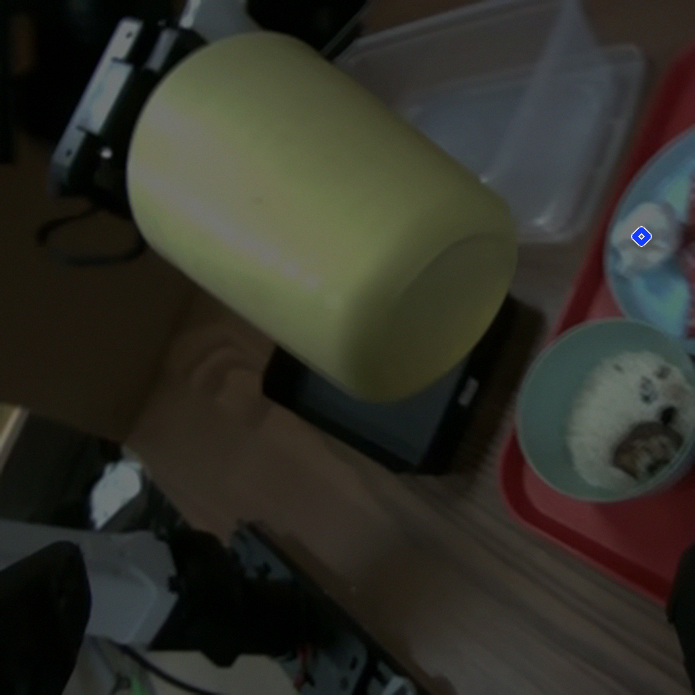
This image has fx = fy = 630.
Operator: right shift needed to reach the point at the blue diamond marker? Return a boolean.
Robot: True
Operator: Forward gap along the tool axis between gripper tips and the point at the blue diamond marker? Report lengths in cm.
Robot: 34.5 centimetres
